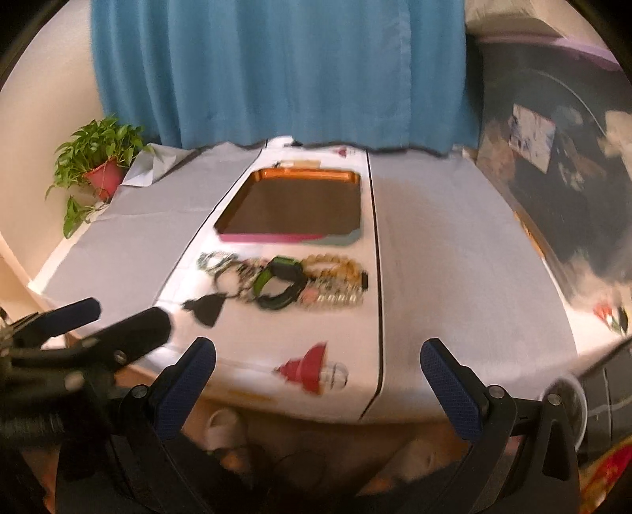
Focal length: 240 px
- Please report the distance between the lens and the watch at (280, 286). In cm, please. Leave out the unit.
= 31.8
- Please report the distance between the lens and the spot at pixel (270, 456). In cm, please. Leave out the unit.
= 55.2
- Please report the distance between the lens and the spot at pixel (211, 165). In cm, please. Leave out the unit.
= 64.9
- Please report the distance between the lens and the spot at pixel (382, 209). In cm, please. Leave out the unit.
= 43.4
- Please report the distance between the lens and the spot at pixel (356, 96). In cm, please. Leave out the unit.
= 52.1
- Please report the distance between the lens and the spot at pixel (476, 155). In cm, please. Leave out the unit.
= 60.7
